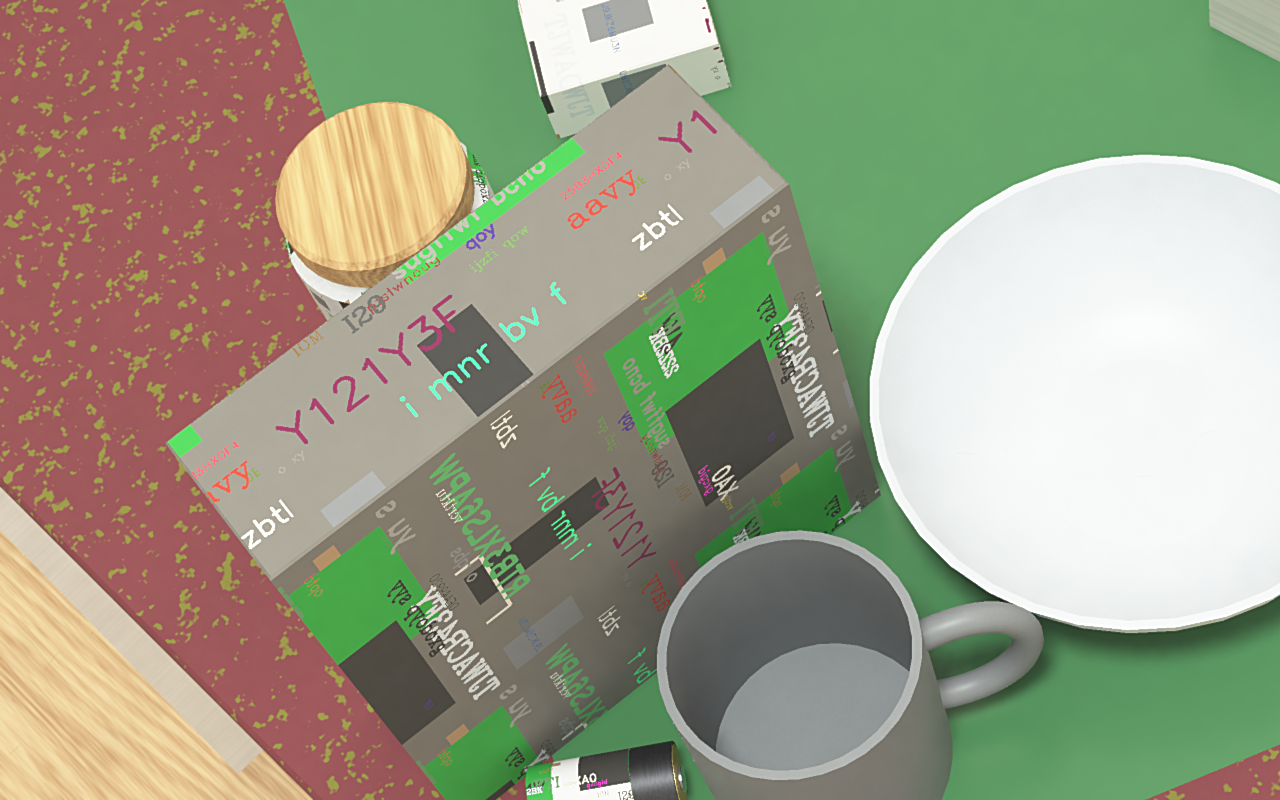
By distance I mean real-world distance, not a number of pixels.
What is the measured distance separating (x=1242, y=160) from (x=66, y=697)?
129.6 cm

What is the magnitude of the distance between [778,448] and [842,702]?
9.6cm

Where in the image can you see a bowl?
(1096, 394)

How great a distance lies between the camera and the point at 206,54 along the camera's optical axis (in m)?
1.10

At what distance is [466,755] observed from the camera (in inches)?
34.77

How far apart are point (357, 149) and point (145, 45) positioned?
0.24m

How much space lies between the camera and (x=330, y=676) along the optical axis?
955 mm

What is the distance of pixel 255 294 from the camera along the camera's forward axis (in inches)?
40.90

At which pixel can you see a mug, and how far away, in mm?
(822, 673), 912 mm

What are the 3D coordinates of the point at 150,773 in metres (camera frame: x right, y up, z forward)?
(-0.365, -0.278, 2.004)

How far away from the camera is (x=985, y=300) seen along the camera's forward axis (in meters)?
0.94

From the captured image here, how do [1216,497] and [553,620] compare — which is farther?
[1216,497]

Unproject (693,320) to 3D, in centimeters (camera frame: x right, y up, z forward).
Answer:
(1.6, 2.3, 78.4)

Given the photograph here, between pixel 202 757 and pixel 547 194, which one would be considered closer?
pixel 547 194

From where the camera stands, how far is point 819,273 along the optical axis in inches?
39.01

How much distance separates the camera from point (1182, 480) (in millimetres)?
918

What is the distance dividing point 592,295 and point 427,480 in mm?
70

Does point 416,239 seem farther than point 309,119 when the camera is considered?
No

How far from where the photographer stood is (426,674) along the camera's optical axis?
2.722ft
